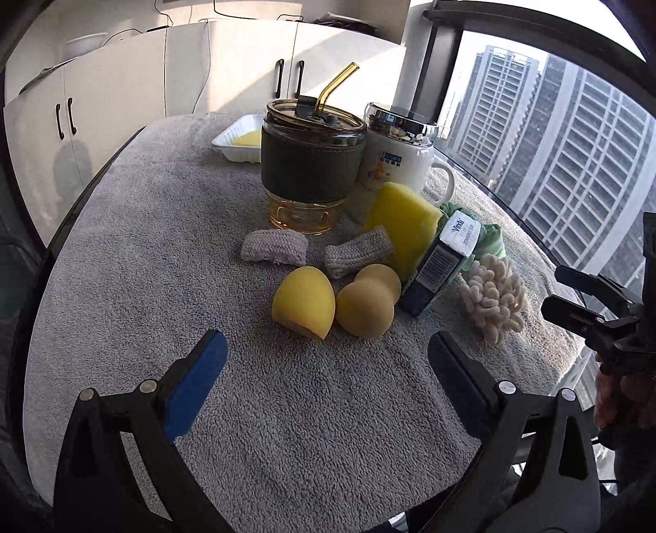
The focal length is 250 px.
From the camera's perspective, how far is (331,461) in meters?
0.109

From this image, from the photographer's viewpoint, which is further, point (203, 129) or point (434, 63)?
point (434, 63)

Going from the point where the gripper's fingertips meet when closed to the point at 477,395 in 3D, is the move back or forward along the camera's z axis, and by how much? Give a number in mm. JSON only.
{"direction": "back", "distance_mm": 67}

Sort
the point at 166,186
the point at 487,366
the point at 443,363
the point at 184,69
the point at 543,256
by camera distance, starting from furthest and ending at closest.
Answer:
the point at 184,69 → the point at 543,256 → the point at 166,186 → the point at 487,366 → the point at 443,363

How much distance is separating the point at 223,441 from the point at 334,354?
0.090 metres

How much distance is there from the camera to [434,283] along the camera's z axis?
160mm

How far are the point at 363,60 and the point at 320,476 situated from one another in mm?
932

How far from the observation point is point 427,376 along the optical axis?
15.4 centimetres

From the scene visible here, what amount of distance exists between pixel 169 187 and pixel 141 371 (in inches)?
8.94

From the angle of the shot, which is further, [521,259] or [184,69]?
[184,69]

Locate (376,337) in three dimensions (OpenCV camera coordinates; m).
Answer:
(0.034, 0.050, 0.163)

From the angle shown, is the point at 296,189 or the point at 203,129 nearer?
the point at 296,189

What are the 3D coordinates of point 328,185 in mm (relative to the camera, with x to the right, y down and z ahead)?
(2, -61, 193)

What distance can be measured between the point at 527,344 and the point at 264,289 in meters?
0.256

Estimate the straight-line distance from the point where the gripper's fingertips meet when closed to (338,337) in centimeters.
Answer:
4.2

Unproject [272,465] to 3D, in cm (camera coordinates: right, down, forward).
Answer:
(-2.9, 10.9, 10.2)

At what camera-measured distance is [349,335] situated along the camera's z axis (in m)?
0.170

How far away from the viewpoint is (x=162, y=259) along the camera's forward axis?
18.7 centimetres

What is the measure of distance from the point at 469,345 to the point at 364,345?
0.093m

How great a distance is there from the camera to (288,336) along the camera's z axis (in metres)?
0.163

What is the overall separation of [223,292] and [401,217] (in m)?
0.146

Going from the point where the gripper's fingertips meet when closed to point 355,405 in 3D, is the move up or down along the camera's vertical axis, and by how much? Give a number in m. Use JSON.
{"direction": "down", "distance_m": 0.052}

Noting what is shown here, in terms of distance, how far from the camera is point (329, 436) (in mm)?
120

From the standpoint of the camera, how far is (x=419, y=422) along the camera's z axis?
13.0 centimetres

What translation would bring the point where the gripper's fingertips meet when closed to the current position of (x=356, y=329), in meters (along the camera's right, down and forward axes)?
(0.020, 0.009, 0.030)

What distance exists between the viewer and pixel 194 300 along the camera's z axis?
16.6cm

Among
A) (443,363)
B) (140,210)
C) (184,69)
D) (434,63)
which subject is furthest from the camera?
(434,63)
